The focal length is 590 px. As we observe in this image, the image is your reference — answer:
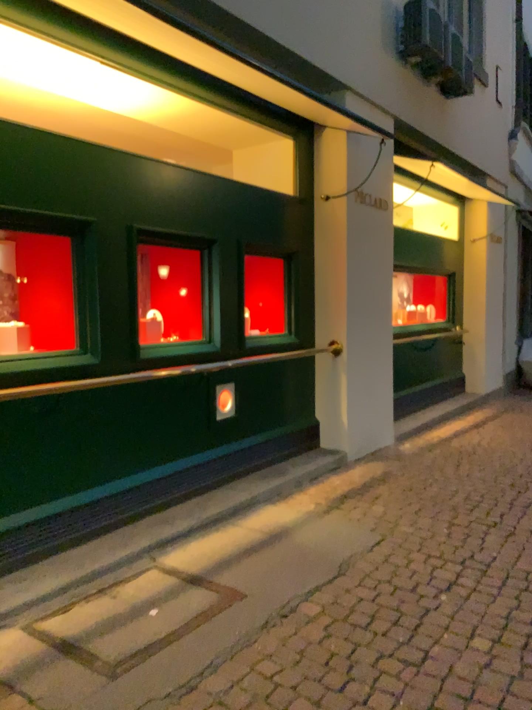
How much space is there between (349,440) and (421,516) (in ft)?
3.95

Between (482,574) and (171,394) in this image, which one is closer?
(482,574)

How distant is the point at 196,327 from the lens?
4.11m

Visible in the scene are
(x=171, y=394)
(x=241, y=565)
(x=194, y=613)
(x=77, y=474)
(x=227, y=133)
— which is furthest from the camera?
(x=227, y=133)

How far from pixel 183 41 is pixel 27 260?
4.87ft

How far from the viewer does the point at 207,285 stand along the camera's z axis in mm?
4145

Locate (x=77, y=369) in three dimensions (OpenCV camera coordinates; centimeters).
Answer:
(-101, 12, 319)

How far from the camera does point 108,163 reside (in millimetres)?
3291

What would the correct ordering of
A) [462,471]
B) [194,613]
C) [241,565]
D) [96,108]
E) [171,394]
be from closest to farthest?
[194,613] → [241,565] → [171,394] → [96,108] → [462,471]

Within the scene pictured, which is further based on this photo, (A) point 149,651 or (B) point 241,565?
(B) point 241,565

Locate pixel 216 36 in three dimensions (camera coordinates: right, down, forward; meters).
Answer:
(-0.25, -1.57, 3.00)

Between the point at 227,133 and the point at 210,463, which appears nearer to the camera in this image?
the point at 210,463

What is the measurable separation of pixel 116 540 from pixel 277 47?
3.32m

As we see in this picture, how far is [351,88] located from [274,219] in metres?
1.26

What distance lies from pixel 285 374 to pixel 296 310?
0.55 m

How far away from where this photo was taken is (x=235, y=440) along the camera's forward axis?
4.38m

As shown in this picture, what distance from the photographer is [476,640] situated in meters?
2.42

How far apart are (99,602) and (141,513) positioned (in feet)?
2.90

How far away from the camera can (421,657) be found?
2.30 meters

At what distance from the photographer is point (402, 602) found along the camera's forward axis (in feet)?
8.85

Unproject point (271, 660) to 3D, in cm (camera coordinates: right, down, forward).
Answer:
(3, 117, 222)

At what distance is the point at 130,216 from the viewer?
3438mm

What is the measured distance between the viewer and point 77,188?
10.2ft
